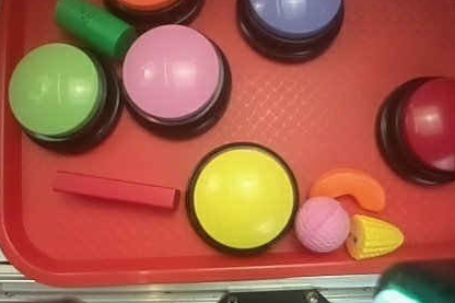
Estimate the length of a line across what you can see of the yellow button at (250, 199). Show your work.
Physical size ≈ 7.7 cm
Edges: (187, 199), (296, 199)
Size in pixels = 296 − 187 = 109 px
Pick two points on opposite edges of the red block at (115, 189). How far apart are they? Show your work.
Physical size ≈ 9.4 cm
Edges: (53, 180), (177, 199)
Size in pixels = √((177 − 53)² + (199 − 180)²) = 125 px
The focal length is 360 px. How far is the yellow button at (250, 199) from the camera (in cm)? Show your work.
Depth = focal length × physical size ÷ size in pixels = 360 × 7.7 ÷ 109 = 25.4 cm
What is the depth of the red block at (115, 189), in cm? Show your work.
Depth = focal length × physical size ÷ size in pixels = 360 × 9.4 ÷ 125 = 27.1 cm
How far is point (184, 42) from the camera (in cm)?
25.1
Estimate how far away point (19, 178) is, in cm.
28.1
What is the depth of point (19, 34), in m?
0.280
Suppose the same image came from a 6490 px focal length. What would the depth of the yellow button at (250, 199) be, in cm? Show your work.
Depth = focal length × physical size ÷ size in pixels = 6490 × 7.7 ÷ 109 = 458.5 cm
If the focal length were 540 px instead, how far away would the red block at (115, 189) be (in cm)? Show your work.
Depth = focal length × physical size ÷ size in pixels = 540 × 9.4 ÷ 125 = 40.6 cm
